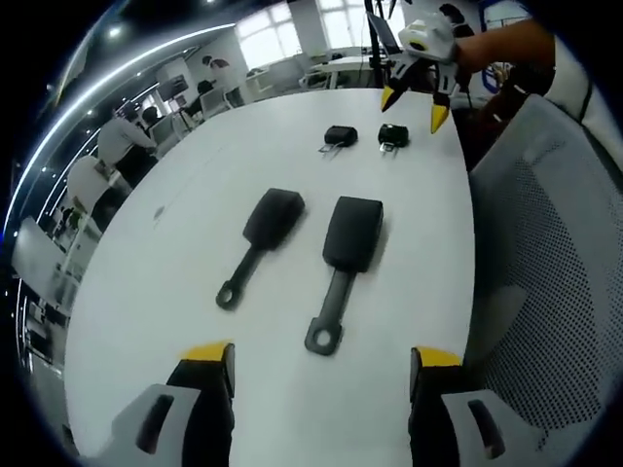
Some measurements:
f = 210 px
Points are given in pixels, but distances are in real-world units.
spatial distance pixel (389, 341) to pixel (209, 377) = 14.1 cm
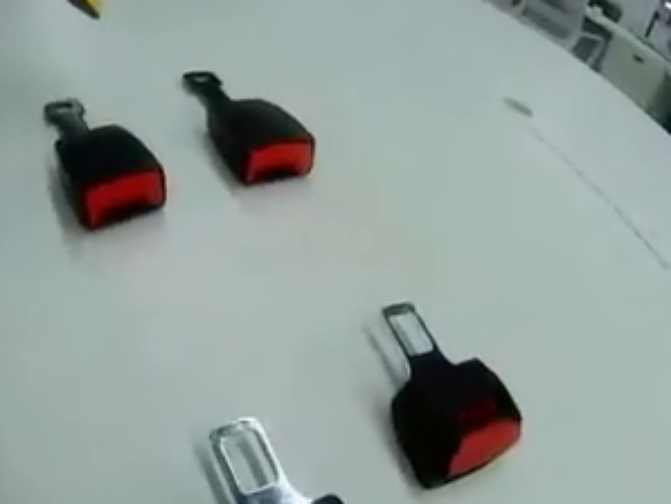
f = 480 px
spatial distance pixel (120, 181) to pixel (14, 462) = 15.3 cm
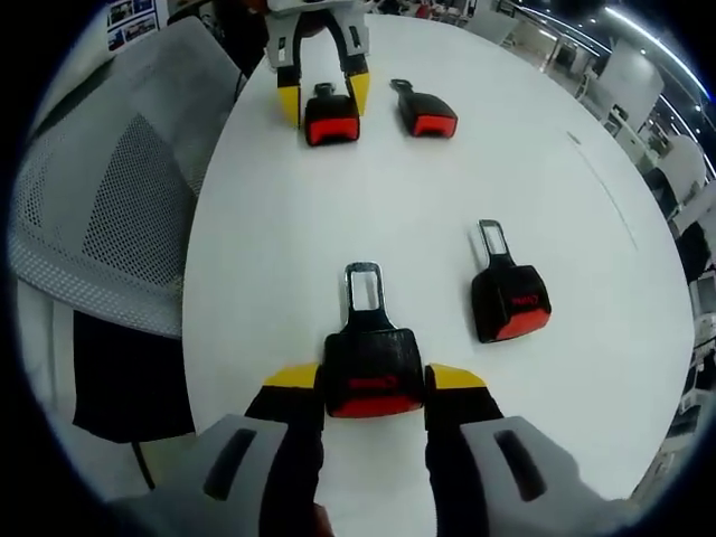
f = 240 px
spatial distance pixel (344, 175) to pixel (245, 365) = 16.7 cm
